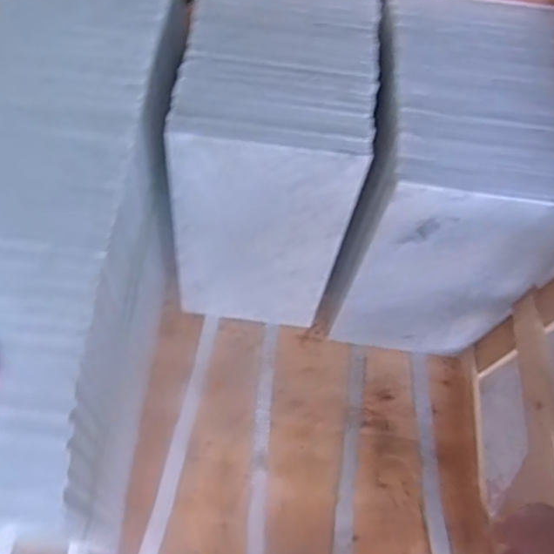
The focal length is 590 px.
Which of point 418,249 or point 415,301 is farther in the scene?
point 415,301

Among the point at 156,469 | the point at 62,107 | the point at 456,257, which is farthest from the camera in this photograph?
the point at 156,469

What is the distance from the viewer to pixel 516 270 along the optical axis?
1.098 metres

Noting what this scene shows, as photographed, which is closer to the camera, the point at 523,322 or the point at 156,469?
the point at 523,322

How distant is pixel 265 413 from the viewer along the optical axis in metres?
1.297

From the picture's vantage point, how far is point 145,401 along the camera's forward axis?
1312 millimetres

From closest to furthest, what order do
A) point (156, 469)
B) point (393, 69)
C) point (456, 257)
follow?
point (393, 69) < point (456, 257) < point (156, 469)

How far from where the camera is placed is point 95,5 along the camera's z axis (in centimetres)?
99.4

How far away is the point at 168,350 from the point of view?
134.8 centimetres

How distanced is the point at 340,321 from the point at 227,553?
0.550m

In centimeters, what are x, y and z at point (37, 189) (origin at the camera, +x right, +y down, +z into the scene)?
(-33.7, -12.3, 81.2)

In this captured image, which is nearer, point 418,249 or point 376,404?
point 418,249

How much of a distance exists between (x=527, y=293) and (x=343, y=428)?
45.4 cm

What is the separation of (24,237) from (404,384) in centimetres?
89.3

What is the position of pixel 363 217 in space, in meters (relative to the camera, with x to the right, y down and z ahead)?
(0.153, -0.106, 1.062)

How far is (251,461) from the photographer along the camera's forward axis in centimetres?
126.7

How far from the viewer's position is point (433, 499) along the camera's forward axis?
4.235ft

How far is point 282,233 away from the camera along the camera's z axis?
108.5cm

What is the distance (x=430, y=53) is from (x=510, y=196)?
0.293 metres

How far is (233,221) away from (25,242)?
0.382m

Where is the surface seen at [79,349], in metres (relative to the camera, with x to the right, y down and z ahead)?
(-0.247, 0.091, 0.729)

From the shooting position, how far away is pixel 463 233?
998 millimetres

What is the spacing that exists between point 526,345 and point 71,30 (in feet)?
3.178
